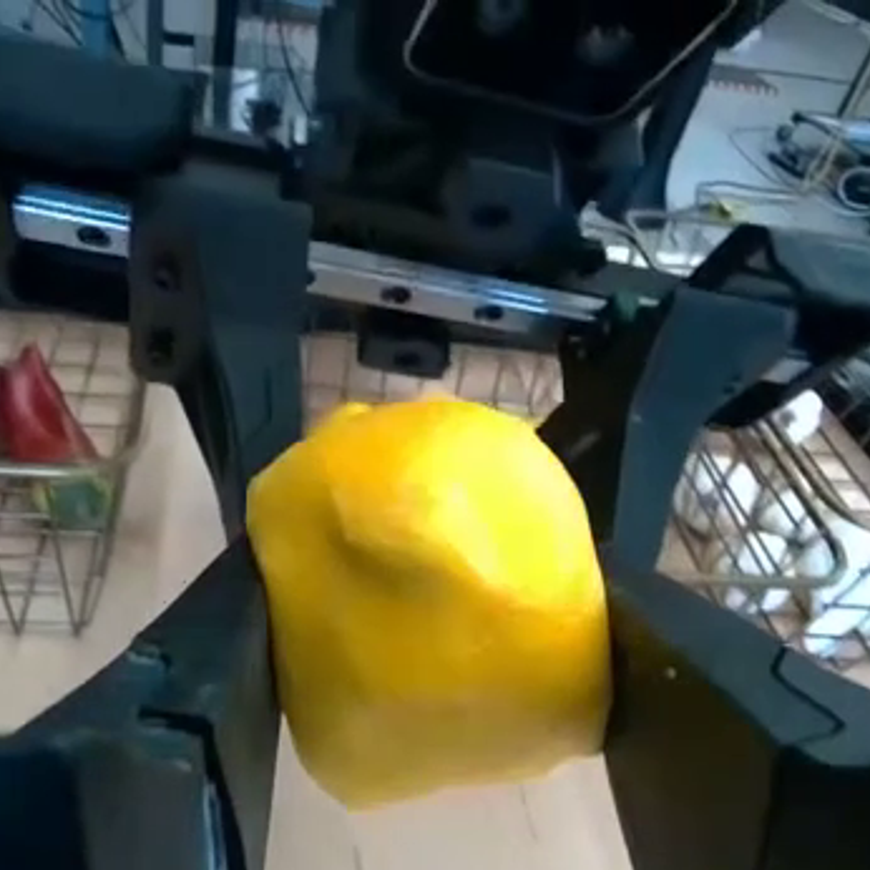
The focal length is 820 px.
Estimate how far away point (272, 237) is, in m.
0.139
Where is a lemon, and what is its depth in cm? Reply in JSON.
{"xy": [416, 514], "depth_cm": 8.5}
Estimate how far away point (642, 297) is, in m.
0.173
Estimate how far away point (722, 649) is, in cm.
7.3
